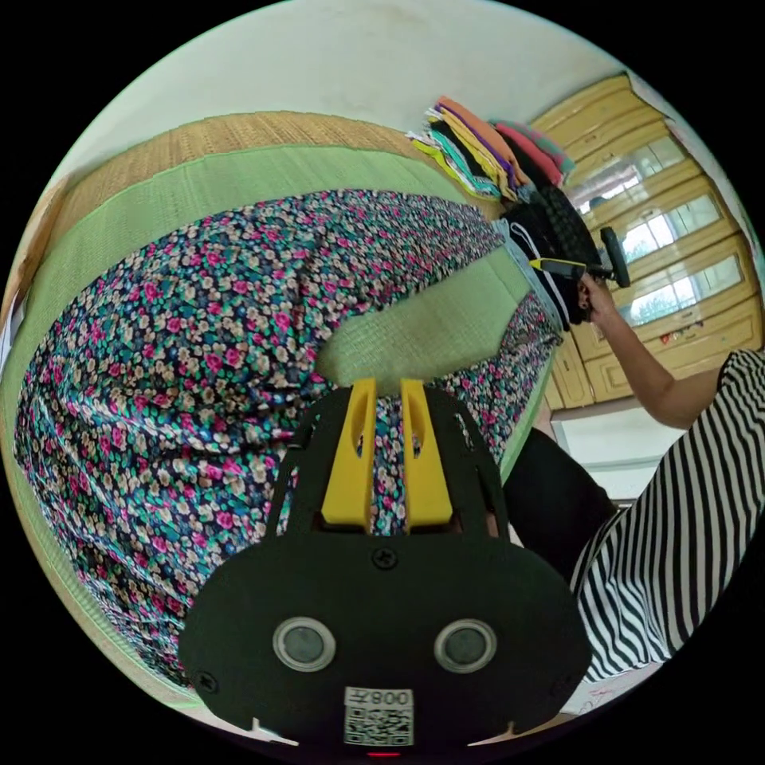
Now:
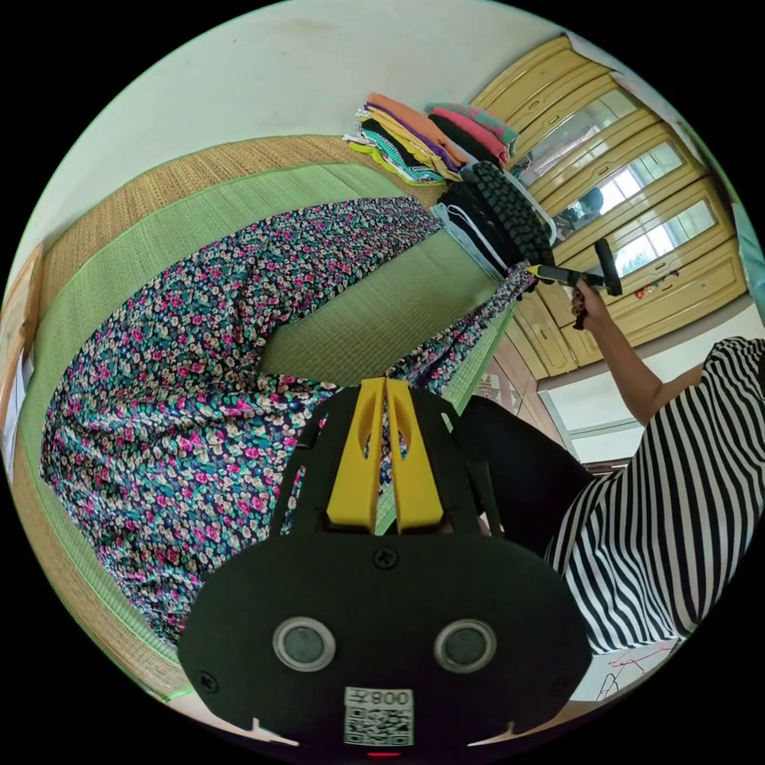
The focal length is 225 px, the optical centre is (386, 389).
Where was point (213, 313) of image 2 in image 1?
[264, 282]
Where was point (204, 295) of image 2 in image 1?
[254, 257]
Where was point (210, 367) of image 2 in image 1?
[252, 358]
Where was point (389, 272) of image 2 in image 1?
[462, 279]
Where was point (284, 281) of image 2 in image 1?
[359, 263]
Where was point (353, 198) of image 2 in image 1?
[425, 193]
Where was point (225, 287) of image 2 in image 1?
[283, 253]
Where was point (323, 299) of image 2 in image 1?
[404, 294]
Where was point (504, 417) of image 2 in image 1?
[556, 452]
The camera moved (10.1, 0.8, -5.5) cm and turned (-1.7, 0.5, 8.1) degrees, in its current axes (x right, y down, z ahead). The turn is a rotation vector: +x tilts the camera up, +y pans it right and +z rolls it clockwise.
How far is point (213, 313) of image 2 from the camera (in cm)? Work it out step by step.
Match in image 1: (264, 282)
Lens distortion: too large to triangulate
Depth by eye ≈ 25.6 cm
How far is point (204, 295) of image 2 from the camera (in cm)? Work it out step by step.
Match in image 1: (254, 257)
Lens distortion: too large to triangulate
Depth by eye ≈ 25.3 cm
